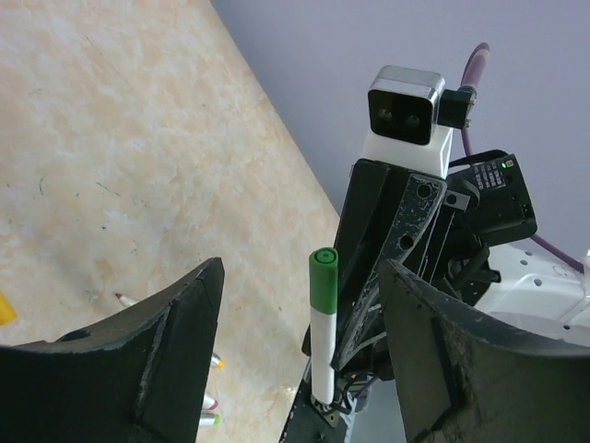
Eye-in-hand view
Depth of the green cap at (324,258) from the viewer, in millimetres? Approximately 147 mm.
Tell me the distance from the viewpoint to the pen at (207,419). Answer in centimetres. 34.0 cm or so.
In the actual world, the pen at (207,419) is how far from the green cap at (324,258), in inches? That's roughly 10.9 in.
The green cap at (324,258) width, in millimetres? It measures about 11 mm.
